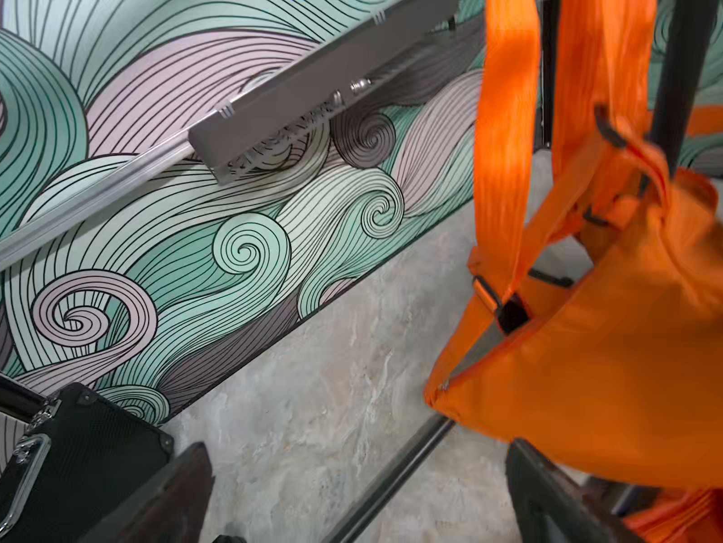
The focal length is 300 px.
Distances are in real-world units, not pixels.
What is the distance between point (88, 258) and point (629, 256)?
0.667 m

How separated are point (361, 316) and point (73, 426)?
0.456 meters

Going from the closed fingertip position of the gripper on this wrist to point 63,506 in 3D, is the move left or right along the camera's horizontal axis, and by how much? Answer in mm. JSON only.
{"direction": "left", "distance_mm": 346}

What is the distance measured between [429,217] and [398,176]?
0.137 meters

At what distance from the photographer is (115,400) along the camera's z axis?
595 mm

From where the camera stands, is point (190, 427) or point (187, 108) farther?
point (190, 427)

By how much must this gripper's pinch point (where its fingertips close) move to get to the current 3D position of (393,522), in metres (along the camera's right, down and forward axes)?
(0.039, 0.232, 0.267)

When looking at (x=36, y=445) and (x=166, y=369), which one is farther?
(x=166, y=369)

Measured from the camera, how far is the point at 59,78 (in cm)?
39.3

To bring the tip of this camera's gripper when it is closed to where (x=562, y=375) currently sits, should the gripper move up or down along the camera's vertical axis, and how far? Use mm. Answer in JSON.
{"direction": "down", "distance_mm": 34}

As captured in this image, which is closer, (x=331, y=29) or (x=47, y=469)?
(x=47, y=469)

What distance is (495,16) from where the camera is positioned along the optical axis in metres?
0.109

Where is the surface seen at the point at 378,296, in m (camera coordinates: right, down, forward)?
(0.035, 0.049, 0.634)

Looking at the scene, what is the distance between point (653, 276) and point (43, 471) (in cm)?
59.0

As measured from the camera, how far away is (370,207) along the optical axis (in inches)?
26.57

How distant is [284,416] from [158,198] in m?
0.402

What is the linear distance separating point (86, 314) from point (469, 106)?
833 millimetres

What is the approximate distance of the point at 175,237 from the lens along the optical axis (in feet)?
1.739

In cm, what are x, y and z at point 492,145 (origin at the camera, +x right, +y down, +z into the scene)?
(5.8, -5.2, 13.7)

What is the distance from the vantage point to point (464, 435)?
397 millimetres

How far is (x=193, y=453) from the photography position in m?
0.083

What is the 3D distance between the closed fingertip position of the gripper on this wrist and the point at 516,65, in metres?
0.139

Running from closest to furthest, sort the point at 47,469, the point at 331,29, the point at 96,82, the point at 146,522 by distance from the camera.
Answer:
the point at 146,522
the point at 47,469
the point at 96,82
the point at 331,29

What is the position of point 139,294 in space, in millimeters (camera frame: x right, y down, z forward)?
(-399, 40, 540)

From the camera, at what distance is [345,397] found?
0.502 metres

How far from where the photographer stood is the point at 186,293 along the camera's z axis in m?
0.576

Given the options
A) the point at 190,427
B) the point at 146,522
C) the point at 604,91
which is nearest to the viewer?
the point at 146,522
